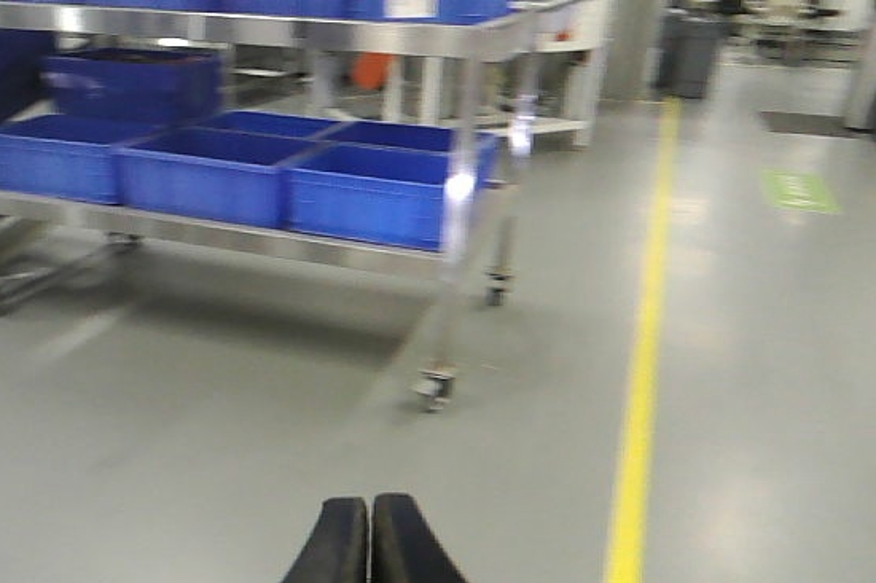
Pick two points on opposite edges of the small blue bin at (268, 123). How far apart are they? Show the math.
Actual span ≈ 38.0 cm
Edges: (213, 118), (329, 130)
Span in the image = √((329 - 213)² + (130 - 118)²) = 117 px
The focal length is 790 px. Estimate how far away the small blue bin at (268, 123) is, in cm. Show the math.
Distance = focal length × actual span / span in the image = 790 × 38.0 / 117 = 256.6 cm
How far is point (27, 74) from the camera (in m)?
2.534
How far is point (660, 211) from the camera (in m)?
3.610
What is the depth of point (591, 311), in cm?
259.4
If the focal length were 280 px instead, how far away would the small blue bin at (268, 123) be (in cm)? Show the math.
Distance = focal length × actual span / span in the image = 280 × 38.0 / 117 = 90.9 cm
